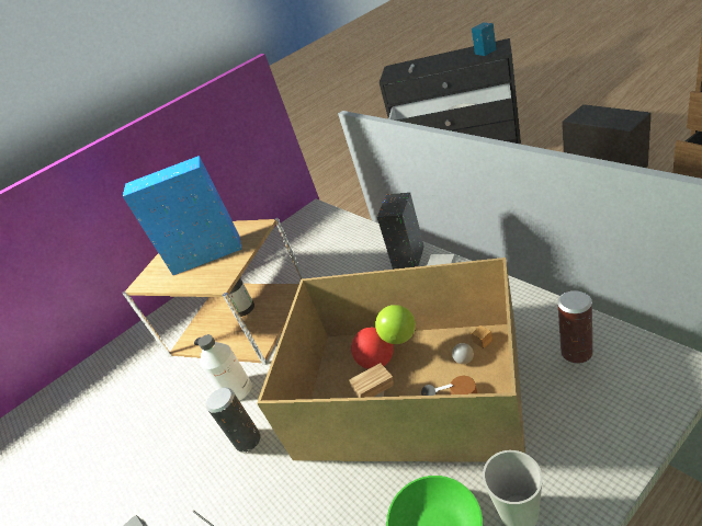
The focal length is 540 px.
How far does the camera sit from the block at column 371, row 381?
Answer: 37.6 inches.
How far does the camera sit from the box at column 183, row 215?
Answer: 42.7 inches.
How far does the camera sit from the surface at column 48, row 205?
Answer: 47.3 inches.
